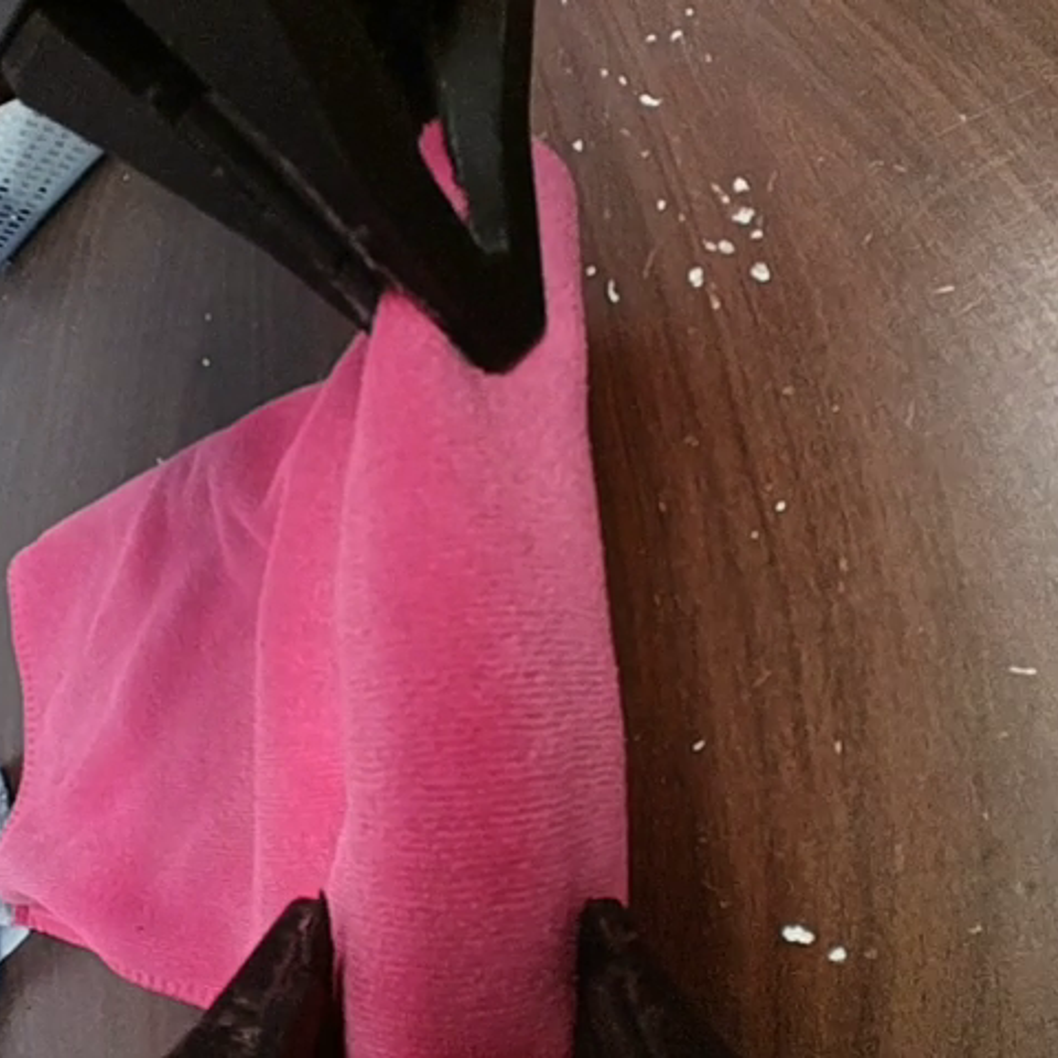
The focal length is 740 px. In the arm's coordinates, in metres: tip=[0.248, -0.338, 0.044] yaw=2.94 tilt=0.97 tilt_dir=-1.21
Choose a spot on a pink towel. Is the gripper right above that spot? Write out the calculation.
Pink towel: pixel (369, 655)
Going straight down, the gripper lands at: (453, 936)
Offset right in the image ~ 0.006 m (measured in the arm's xy plane; from this camera angle, the point appears left of the landing spot)
Offset up in the image ~ 0.036 m
Image right, in the arm's axes = (cos(yaw), sin(yaw)) = (cos(2.94), sin(2.94)) = (-0.980, 0.200)
Image up, in the arm's axes = (-sin(yaw), cos(yaw)) = (-0.200, -0.980)
Move = offset right * image right + offset up * image up = 0.006 * (-0.980, 0.200) + 0.036 * (-0.200, -0.980) = (-0.013, -0.034) m
Target = tip + move = (0.248, -0.338) + (-0.013, -0.034) = (0.235, -0.372) m
Distance to move = sqrt((-0.013)**2 + (-0.034)**2) = 0.036 m
Lined up (within 0.02 m)? 0.036 >= 0.02, so no
